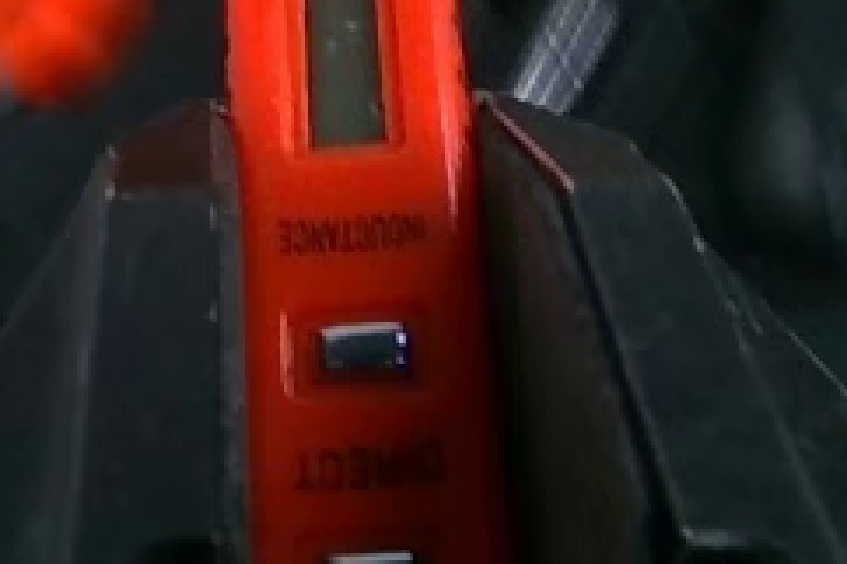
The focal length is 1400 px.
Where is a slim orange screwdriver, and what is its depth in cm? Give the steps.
Position in the image: (344, 110)
Endpoints: (228, 100), (466, 92)
Apparent size = √((466 - 228)² + (100 - 92)²) = 238 px
Actual size ≈ 1.5 cm
Distance from the camera = focal length · actual size / apparent size = 1400 · 1.5 / 238 = 8.8 cm
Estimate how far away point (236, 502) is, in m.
0.06
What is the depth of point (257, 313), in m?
0.08
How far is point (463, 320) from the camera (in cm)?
8.3
